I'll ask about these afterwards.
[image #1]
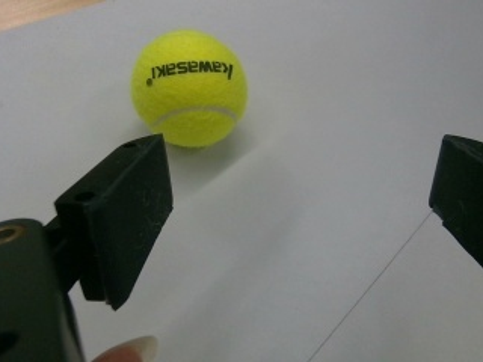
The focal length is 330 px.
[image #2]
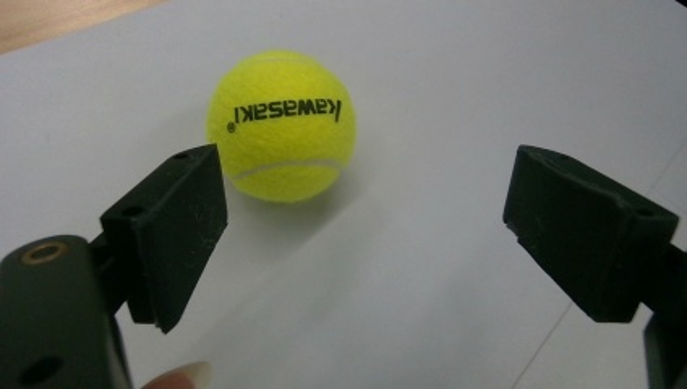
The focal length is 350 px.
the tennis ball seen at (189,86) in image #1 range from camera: 165 mm
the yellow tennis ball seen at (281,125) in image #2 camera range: 131 mm
